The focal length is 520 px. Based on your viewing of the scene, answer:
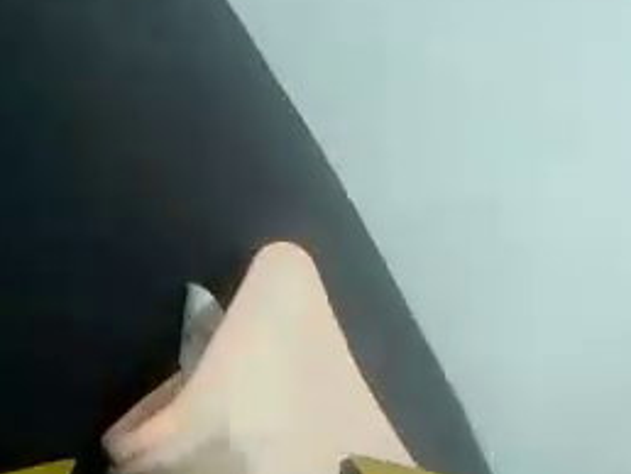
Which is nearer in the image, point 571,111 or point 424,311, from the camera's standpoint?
point 571,111

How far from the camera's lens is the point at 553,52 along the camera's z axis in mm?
529

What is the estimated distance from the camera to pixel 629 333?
627mm

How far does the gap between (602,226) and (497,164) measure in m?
0.167

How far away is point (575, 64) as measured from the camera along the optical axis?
0.530 meters

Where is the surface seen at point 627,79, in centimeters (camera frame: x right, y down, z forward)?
(38.7, -18.3, 52.4)

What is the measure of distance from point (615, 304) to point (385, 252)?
33.5 cm

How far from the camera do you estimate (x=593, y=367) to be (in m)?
0.652

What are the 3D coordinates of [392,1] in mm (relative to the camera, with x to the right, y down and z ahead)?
(96, -259, 534)

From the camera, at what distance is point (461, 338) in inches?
26.26

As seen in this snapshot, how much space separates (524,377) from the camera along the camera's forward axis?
67.3 centimetres

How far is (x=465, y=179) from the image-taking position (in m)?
0.596

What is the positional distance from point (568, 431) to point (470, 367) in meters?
0.215

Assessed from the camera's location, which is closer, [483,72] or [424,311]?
[483,72]

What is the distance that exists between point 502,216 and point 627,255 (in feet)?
0.631

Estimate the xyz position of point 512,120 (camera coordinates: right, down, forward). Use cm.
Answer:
(23.4, -13.2, 56.5)

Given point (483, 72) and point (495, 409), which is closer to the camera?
point (483, 72)

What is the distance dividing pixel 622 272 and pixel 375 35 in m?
0.436

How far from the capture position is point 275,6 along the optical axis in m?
0.550

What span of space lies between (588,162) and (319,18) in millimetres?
362

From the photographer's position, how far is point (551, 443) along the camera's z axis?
2.306 feet
